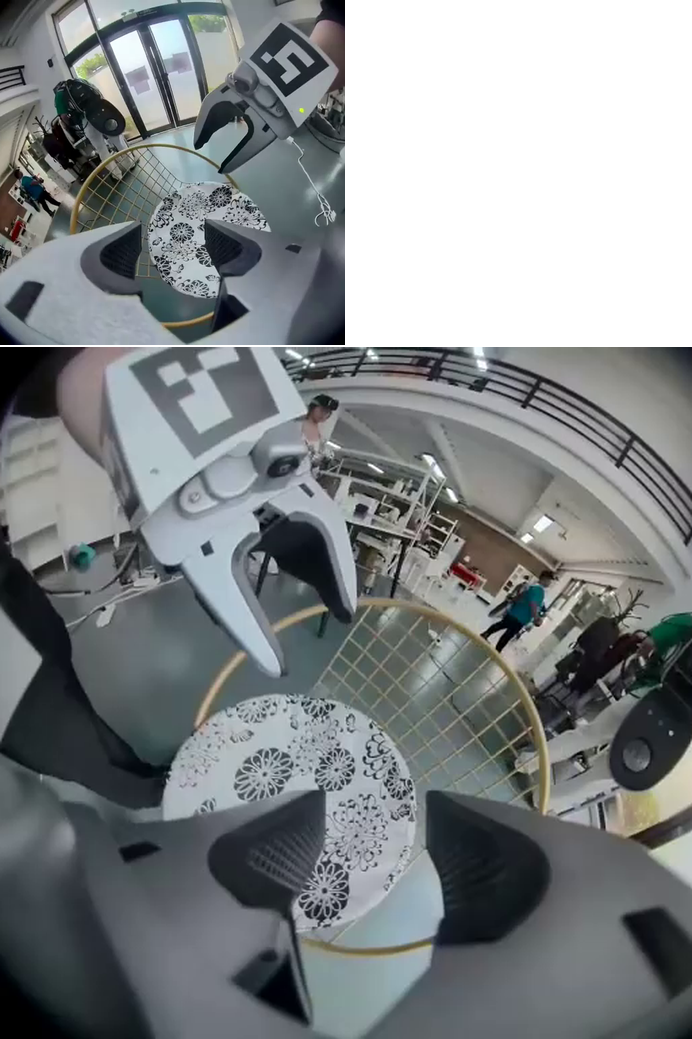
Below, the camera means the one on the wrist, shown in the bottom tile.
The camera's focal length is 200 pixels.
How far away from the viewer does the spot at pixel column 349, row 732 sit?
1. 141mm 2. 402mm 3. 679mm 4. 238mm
2. 402mm
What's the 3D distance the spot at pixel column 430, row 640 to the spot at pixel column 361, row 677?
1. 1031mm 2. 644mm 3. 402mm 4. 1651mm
1. 1031mm
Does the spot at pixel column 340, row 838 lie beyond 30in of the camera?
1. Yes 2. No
2. No
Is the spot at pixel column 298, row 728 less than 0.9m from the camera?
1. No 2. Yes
2. Yes
